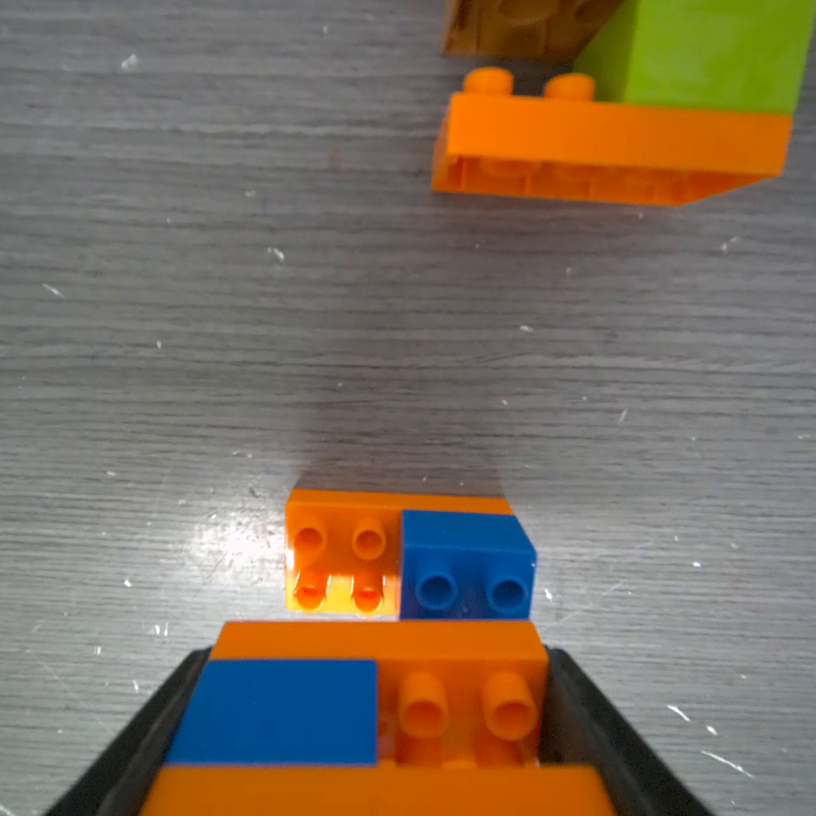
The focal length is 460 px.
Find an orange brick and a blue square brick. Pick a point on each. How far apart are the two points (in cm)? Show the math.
Orange brick: at (566, 145), depth ≈ 8.5 cm
Blue square brick: at (270, 712), depth ≈ 7.4 cm
Gap in the image plane ≈ 10.5 cm
Depth gap = 8.5 − 7.4 = 1.1 cm
Straight-line distance = √(gap in the image plane² + depth gap²) = √(10.5² + 1.1²) = 10.6 cm
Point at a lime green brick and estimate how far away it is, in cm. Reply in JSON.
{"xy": [719, 55], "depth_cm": 8.1}
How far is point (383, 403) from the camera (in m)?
0.128
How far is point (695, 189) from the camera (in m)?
0.101
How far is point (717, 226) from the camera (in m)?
0.116
